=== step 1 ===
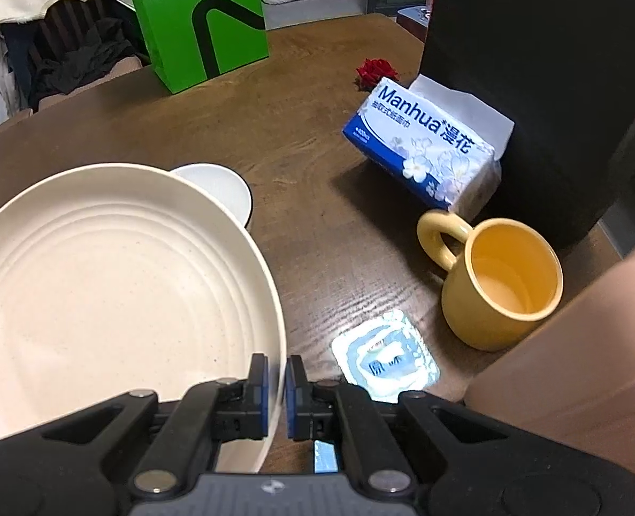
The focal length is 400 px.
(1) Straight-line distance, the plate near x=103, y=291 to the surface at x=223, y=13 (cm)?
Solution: approx 48.4 cm
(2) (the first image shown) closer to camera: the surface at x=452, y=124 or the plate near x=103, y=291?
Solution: The plate near x=103, y=291 is closest.
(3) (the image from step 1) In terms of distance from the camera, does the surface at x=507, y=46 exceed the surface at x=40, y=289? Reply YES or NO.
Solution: YES
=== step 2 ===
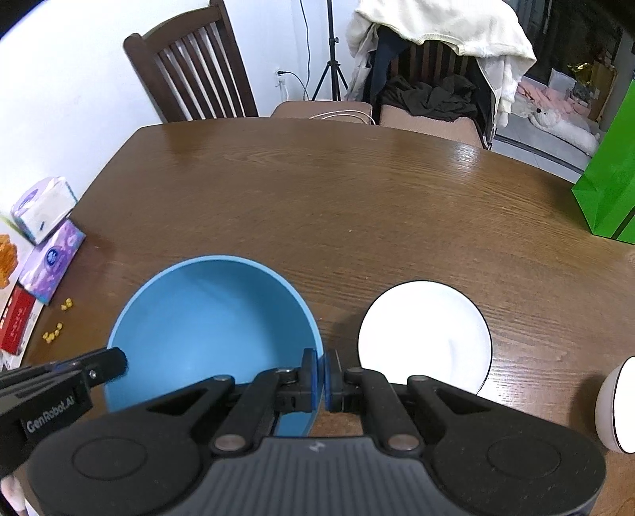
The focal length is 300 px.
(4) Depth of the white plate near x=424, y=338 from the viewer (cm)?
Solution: It's 24.9 cm away.
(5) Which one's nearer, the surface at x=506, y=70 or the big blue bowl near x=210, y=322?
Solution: It looks like the big blue bowl near x=210, y=322 is nearer.
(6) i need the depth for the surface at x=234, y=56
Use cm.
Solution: 71.9 cm or so.
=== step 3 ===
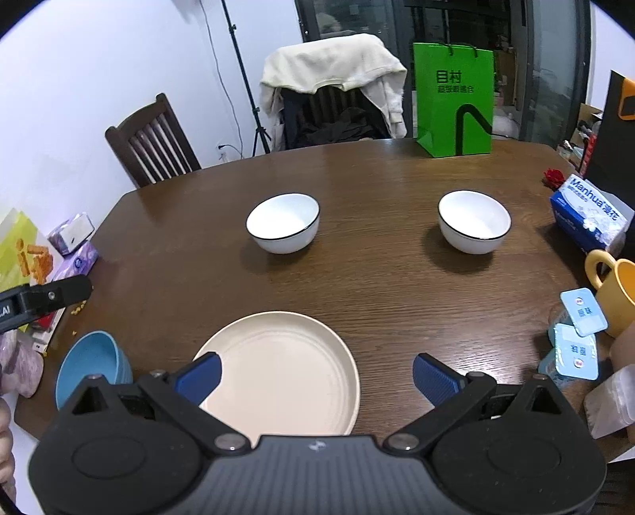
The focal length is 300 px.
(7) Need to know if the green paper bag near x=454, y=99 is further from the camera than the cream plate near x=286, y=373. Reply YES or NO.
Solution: YES
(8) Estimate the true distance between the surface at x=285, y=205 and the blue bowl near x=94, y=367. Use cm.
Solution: Roughly 41.6 cm in a straight line.
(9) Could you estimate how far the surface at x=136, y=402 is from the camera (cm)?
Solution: Maybe 7.5 cm.
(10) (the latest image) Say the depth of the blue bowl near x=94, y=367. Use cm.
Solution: The blue bowl near x=94, y=367 sits about 35.2 cm away.
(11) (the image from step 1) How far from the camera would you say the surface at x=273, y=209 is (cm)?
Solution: It's 41.8 cm away.
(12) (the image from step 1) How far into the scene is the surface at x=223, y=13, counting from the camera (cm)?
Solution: It's about 48.3 cm away.
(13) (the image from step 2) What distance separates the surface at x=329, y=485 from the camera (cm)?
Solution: About 4.4 cm from the camera.
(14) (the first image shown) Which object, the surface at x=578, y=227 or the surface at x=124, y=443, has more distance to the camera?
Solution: The surface at x=578, y=227, I'd say.
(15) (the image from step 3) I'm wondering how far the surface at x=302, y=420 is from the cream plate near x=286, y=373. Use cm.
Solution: That's roughly 6.1 cm.
